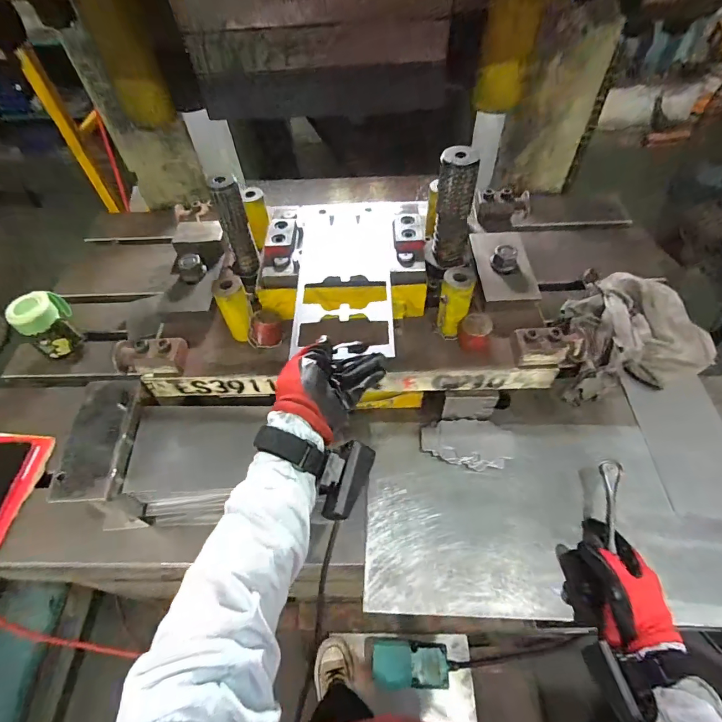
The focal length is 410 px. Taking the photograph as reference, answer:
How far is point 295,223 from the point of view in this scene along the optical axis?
0.600 metres

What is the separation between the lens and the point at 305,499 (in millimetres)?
358

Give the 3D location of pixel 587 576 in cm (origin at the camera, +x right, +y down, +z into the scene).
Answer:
(26.3, 25.0, 48.2)

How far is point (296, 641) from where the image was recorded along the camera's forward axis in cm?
111.1

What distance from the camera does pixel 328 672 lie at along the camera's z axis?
111.0 cm

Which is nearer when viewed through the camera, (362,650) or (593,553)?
(593,553)

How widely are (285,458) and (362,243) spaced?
34.4cm

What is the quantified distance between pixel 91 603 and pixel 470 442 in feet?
4.691

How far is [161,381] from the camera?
586 mm

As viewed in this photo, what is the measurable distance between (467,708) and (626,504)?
86.7 cm

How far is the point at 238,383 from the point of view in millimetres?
590

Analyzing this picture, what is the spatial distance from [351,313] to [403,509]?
28.7cm

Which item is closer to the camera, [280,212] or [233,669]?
[233,669]

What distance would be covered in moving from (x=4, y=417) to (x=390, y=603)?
69.9 centimetres

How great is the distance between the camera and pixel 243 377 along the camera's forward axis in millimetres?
573

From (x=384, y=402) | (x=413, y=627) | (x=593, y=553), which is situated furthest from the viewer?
(x=413, y=627)

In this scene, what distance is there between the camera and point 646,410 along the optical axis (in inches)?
26.94

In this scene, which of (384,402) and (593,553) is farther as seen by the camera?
(384,402)

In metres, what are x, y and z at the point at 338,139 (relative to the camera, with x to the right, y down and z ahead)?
(-0.116, -1.115, 2.086)

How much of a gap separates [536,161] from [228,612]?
3.368ft

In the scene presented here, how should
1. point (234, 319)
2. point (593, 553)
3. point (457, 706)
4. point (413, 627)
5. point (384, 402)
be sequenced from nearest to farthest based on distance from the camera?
point (593, 553), point (234, 319), point (384, 402), point (457, 706), point (413, 627)

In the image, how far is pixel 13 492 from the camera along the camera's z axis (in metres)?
0.620

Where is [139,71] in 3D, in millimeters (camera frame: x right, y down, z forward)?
(-174, -227, 325)
